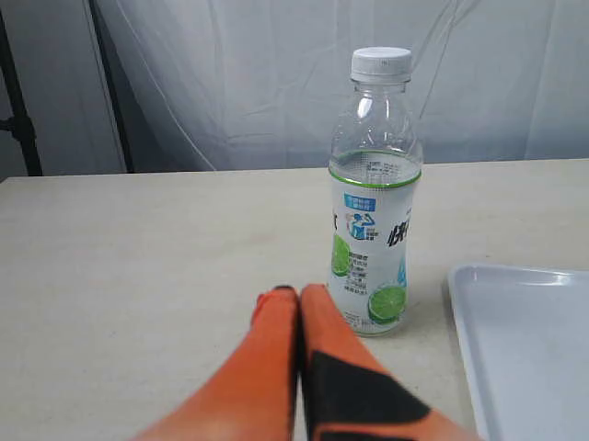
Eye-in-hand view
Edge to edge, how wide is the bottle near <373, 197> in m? Roughly 0.060 metres
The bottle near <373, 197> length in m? Roughly 0.233 metres
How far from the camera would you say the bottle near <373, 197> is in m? Roughly 0.327 metres
